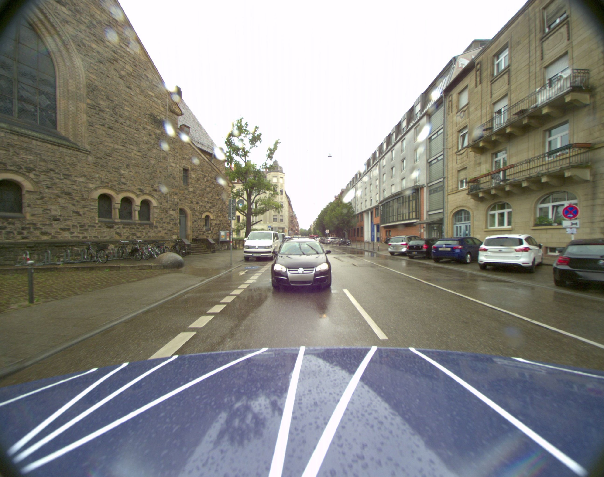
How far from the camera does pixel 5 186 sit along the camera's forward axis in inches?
360

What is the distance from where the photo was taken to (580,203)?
1053 cm

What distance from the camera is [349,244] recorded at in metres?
35.5

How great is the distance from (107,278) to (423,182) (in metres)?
28.9

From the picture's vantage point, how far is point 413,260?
1473 cm

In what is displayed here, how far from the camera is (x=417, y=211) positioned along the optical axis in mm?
25946

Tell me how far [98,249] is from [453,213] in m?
26.3

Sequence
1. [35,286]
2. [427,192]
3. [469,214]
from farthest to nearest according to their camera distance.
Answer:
[427,192]
[469,214]
[35,286]

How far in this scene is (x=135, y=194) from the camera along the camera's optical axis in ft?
43.6

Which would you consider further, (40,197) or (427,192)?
(427,192)

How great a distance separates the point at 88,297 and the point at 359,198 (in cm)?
5388

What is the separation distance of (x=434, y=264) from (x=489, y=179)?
9.31m

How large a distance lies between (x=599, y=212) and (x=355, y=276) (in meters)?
12.0

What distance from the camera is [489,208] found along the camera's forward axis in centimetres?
1589

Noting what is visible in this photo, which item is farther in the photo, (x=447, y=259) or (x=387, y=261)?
(x=387, y=261)

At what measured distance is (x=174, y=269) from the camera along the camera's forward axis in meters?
9.72

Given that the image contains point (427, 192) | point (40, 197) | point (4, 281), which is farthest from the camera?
point (427, 192)

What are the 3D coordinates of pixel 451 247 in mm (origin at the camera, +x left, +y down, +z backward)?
(-8072, 361, -11557)

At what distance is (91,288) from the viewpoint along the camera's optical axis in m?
6.58

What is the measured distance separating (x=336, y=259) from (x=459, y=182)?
14411 mm

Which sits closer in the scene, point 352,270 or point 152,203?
point 352,270

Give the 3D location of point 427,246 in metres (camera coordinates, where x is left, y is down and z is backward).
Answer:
(-8.16, 0.38, -13.93)

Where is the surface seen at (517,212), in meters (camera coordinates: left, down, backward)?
(-13.82, -1.79, -13.69)
